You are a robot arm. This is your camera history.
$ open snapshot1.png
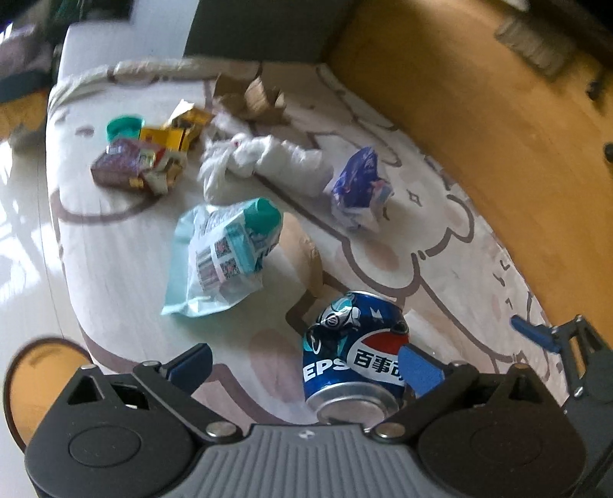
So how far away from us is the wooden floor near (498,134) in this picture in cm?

approx. 38 cm

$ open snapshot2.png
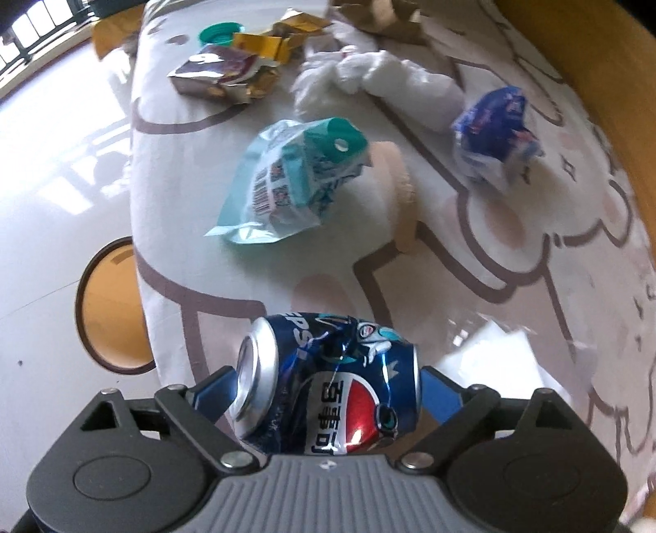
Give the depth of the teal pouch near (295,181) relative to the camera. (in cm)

approx. 15 cm

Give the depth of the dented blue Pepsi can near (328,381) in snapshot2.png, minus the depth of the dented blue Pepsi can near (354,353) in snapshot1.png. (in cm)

-8 cm

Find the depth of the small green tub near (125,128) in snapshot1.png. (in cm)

approx. 26 cm

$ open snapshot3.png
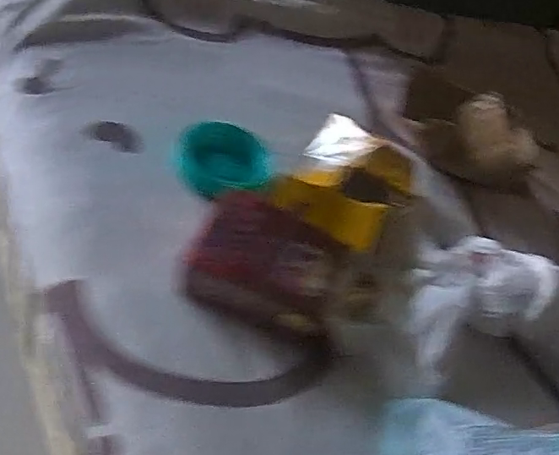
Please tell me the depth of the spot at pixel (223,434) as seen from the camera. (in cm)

approx. 23 cm

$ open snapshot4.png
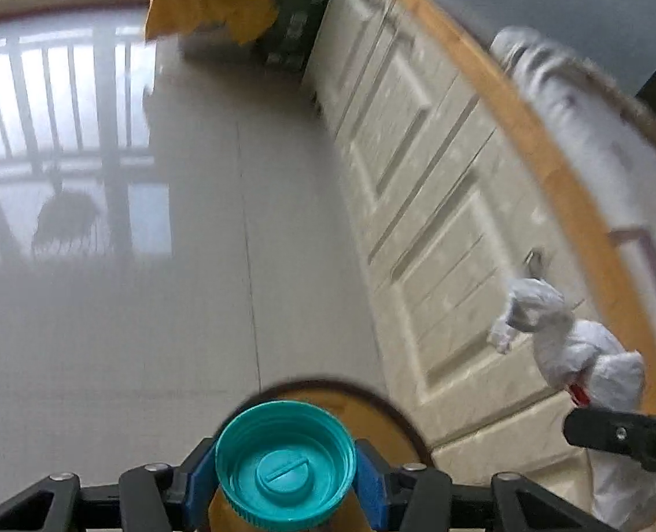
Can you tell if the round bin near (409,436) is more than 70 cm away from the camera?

no

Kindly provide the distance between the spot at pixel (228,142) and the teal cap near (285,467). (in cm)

approx. 95 cm

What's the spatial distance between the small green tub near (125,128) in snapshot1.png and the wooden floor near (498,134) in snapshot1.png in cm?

approx. 59 cm

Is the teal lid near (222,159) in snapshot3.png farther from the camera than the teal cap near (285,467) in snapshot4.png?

yes

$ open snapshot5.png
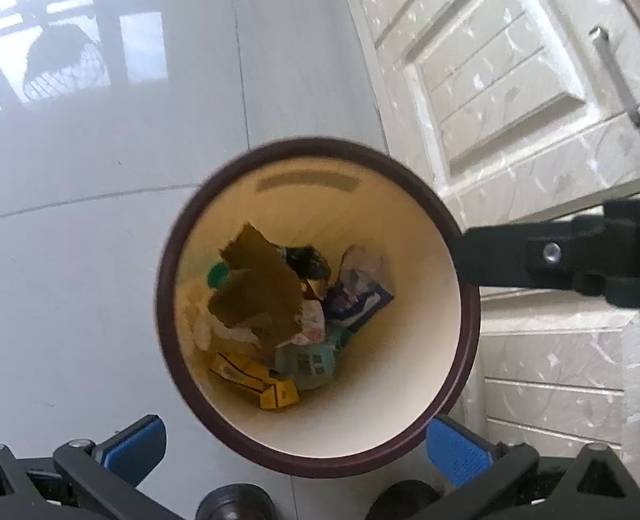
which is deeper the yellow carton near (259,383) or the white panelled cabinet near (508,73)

the yellow carton

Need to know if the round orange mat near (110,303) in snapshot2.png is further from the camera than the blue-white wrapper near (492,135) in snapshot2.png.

yes

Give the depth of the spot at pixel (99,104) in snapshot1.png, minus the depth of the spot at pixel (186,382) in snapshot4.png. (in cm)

-37 cm

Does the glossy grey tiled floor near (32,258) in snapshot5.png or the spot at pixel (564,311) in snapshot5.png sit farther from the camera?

the glossy grey tiled floor near (32,258) in snapshot5.png

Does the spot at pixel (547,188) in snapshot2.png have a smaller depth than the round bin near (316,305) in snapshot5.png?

yes

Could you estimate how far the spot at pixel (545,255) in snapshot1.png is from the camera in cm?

approx. 40 cm

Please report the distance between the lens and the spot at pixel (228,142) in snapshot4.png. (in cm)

approx. 98 cm

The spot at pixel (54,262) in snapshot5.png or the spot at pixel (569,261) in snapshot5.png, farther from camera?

the spot at pixel (54,262) in snapshot5.png

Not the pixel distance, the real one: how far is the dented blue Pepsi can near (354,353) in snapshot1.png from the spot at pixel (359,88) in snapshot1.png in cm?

approx. 60 cm

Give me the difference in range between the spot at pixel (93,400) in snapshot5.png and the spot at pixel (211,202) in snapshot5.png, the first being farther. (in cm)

approx. 16 cm

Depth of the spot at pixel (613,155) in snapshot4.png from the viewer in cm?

approx. 30 cm

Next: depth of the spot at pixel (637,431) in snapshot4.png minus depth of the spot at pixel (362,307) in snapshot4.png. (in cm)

approx. -69 cm

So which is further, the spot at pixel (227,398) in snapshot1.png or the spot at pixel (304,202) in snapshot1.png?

the spot at pixel (304,202) in snapshot1.png

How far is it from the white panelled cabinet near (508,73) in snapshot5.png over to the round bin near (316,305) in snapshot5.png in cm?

approx. 32 cm

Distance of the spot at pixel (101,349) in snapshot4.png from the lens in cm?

approx. 61 cm

